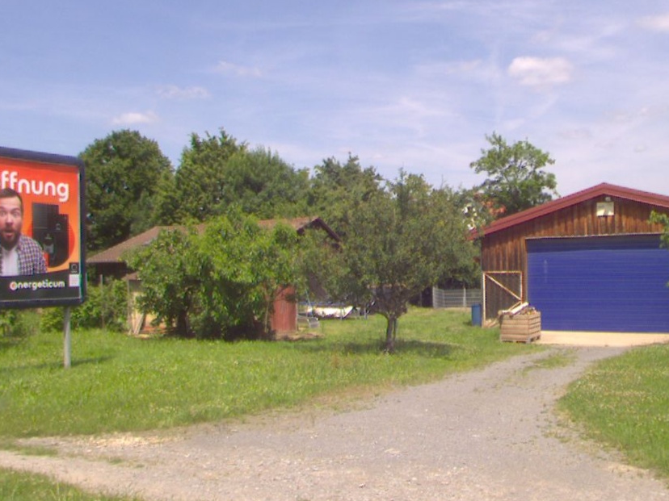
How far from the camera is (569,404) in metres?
11.7

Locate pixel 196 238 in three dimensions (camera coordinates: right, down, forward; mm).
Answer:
(-3541, -290, 21002)

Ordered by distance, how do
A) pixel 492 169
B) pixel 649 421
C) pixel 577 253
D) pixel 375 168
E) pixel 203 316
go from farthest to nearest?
1. pixel 375 168
2. pixel 492 169
3. pixel 577 253
4. pixel 203 316
5. pixel 649 421

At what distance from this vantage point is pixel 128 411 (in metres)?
11.5

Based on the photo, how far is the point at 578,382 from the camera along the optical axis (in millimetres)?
14125

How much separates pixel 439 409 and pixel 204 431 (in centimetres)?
362

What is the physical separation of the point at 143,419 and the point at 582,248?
2007cm

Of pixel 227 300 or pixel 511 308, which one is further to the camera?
pixel 511 308

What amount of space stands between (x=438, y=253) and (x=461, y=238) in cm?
168

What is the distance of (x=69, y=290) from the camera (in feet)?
52.8

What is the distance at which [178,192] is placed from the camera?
55.1 metres

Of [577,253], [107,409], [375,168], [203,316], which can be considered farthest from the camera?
[375,168]

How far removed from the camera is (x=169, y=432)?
10492 millimetres

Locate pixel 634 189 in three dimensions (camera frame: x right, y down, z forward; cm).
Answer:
(1008, -196, 2600)

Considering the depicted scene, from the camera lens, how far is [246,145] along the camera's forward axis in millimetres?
57148

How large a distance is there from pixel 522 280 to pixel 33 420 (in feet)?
67.8

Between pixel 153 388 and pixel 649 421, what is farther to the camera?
pixel 153 388

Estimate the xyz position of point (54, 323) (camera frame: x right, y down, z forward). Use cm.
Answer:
(-893, 226, 2618)

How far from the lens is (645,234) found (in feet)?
85.3

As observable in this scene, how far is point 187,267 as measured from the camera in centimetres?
2262

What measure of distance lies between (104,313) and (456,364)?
12750mm

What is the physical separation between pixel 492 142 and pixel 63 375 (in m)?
51.2

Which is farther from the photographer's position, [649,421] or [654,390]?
[654,390]
